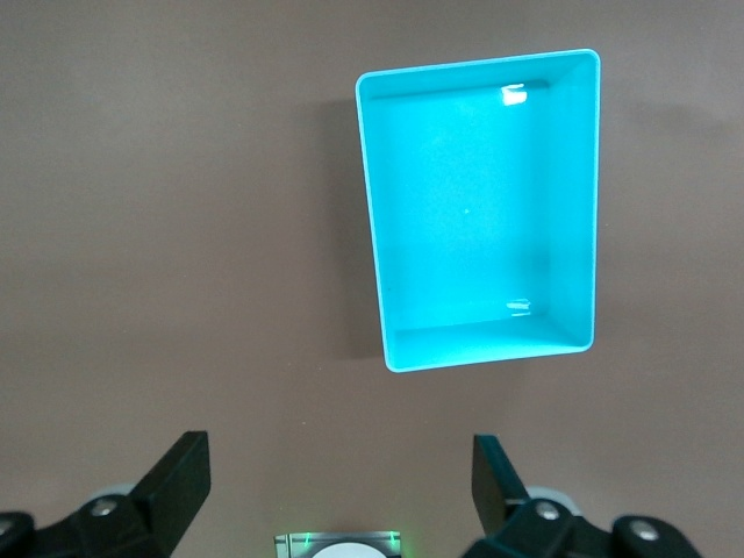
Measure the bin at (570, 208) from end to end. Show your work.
Physical size ≈ 32.0 cm
Opposite edges: (476, 61), (508, 360)
Apparent size = √((508 - 476)² + (360 - 61)²) = 301 px
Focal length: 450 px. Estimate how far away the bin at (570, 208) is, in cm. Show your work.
Depth = focal length · physical size / apparent size = 450 · 32.0 / 301 = 47.8 cm
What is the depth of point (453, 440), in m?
0.657
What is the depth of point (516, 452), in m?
0.665
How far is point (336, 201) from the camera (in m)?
0.564
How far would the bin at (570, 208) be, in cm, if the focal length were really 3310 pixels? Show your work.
Depth = focal length · physical size / apparent size = 3310 · 32.0 / 301 = 351.9 cm
